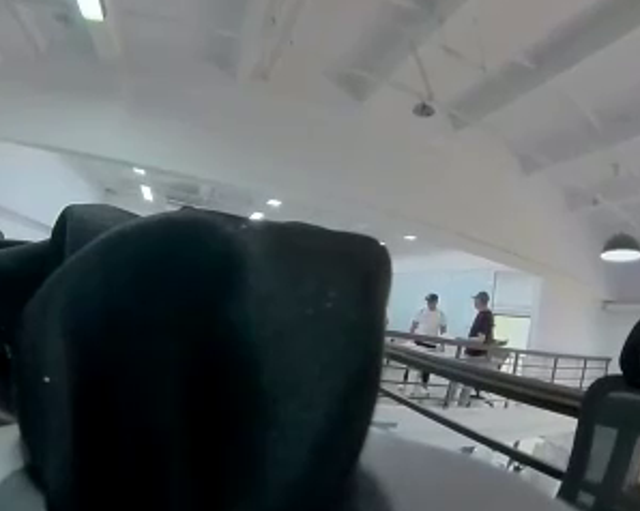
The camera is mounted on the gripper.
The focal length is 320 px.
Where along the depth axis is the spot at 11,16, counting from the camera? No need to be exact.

Somewhere near 6 feet.

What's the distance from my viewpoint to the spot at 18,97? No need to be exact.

7 feet or so.

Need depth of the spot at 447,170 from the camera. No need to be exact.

Close to 14 feet.

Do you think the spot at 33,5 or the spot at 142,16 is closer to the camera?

It's the spot at 33,5.

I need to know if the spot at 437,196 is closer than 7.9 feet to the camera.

No.

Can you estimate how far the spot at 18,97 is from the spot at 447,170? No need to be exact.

That's roughly 18 feet.

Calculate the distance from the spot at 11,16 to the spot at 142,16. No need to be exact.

Somewhere around 5 feet.

